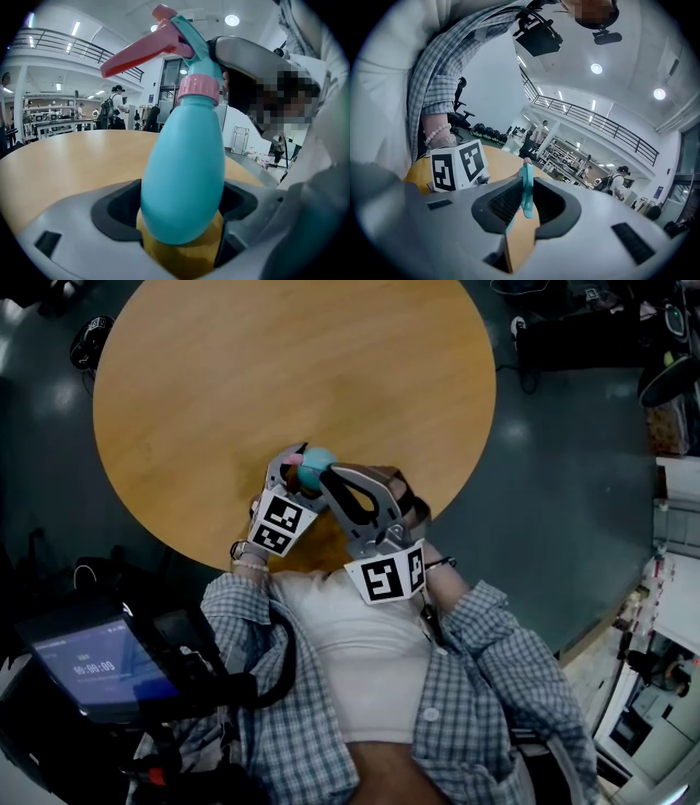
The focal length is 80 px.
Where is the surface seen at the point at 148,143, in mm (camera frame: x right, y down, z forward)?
(-141, 18, 413)

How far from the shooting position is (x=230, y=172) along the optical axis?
22.9 centimetres

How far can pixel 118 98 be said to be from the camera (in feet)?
3.927

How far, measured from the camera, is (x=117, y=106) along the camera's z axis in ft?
3.914

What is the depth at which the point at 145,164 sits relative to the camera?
0.216 m

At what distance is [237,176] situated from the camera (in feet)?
0.665

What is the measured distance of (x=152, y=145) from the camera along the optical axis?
39.1 cm

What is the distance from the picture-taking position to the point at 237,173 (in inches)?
8.70

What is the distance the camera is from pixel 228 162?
11.88 inches

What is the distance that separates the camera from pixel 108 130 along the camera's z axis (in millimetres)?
556
